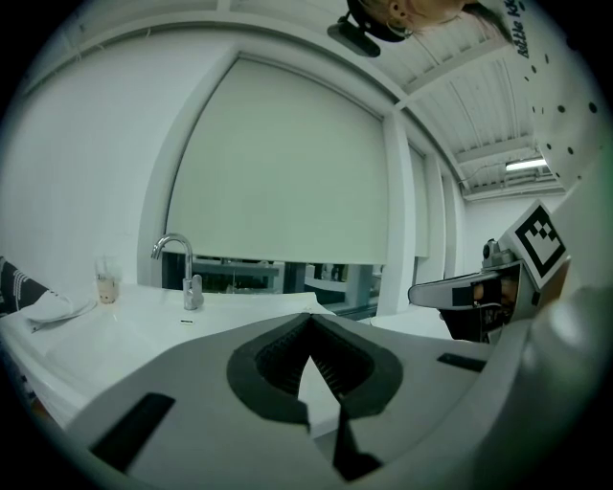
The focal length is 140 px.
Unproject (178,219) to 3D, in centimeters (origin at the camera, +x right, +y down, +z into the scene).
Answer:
(-64.3, -12.3, 57.8)

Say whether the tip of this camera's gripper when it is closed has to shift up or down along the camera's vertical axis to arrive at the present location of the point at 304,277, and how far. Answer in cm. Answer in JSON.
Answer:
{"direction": "down", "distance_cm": 15.3}

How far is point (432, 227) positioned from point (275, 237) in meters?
1.736

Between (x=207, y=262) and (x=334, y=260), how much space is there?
1039 millimetres

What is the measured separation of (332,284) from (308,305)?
0.993 metres

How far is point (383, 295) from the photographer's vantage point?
1109mm

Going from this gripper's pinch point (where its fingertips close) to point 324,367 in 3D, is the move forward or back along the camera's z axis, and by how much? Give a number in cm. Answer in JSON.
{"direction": "back", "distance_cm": 2.6}

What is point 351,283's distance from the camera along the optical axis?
1.453 metres

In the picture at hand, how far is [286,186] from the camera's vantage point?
0.782 metres

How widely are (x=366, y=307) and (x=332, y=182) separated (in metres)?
1.227

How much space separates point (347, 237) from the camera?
95.4 centimetres

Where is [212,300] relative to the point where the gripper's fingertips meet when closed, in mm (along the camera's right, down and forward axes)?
(-377, 164, 372)

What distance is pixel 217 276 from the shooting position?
1108 millimetres

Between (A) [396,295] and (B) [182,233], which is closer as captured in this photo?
(B) [182,233]

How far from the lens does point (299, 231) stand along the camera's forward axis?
0.824m

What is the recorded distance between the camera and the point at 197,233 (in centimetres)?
62.2

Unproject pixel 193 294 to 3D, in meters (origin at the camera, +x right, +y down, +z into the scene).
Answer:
(-0.370, 0.164, 0.388)

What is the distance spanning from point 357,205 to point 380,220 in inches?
10.31

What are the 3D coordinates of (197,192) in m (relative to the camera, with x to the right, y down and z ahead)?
(-0.554, -0.260, 0.607)

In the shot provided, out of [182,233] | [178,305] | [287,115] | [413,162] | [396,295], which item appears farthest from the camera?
[413,162]

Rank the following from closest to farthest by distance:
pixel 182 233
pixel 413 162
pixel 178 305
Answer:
1. pixel 178 305
2. pixel 182 233
3. pixel 413 162

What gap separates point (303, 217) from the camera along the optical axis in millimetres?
829

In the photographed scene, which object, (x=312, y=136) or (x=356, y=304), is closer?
(x=312, y=136)

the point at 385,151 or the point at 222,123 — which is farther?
the point at 385,151

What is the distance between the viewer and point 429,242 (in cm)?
140.1

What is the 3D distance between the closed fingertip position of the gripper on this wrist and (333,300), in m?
1.514

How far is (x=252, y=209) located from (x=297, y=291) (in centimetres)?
55.1
